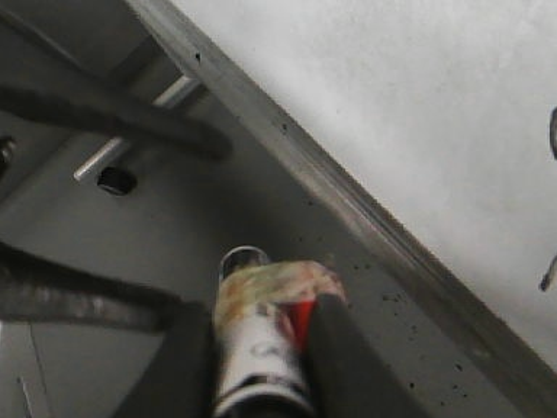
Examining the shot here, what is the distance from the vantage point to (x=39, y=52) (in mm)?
158

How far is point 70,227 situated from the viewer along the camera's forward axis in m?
1.372

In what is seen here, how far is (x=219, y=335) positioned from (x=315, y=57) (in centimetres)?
20.0

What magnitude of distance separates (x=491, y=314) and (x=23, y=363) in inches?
13.46

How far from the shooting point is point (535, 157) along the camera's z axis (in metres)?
0.225

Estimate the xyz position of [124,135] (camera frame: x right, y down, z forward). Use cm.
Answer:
(-3.6, -1.7, 16.3)

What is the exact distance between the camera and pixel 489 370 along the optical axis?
255 mm

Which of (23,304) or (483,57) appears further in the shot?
(483,57)

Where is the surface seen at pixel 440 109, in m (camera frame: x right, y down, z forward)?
(0.056, -0.034, 0.245)

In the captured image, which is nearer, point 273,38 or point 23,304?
point 23,304

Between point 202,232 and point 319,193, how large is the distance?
994 millimetres

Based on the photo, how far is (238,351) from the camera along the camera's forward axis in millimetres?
94

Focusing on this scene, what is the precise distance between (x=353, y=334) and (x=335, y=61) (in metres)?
0.193

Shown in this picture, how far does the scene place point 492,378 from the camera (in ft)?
0.836

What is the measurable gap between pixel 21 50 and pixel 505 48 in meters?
0.144

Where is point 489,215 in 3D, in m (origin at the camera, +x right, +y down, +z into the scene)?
(0.071, 0.002, 0.243)

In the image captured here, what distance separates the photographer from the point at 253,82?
316 mm

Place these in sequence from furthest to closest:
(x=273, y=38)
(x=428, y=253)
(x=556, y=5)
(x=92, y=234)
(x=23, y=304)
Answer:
1. (x=92, y=234)
2. (x=273, y=38)
3. (x=428, y=253)
4. (x=556, y=5)
5. (x=23, y=304)

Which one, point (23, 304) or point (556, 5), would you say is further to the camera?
point (556, 5)

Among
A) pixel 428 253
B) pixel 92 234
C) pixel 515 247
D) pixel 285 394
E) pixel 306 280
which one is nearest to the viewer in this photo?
pixel 285 394

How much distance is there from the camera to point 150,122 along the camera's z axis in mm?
159

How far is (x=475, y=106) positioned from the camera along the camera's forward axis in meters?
0.235

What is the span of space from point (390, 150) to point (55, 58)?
0.143 m
